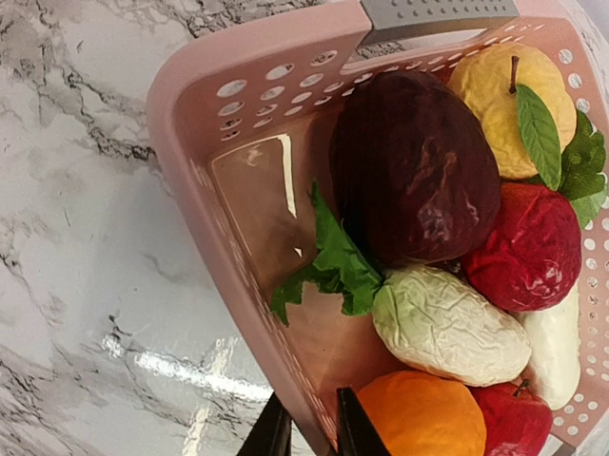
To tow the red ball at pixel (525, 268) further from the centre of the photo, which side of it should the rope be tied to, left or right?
right

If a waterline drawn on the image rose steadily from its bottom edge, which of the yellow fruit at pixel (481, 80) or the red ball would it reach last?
the yellow fruit

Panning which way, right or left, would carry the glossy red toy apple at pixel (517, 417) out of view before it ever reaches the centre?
left

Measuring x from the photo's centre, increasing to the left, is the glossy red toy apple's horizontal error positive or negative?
negative

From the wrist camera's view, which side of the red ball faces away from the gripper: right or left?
right

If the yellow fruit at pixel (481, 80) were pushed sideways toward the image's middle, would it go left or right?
left

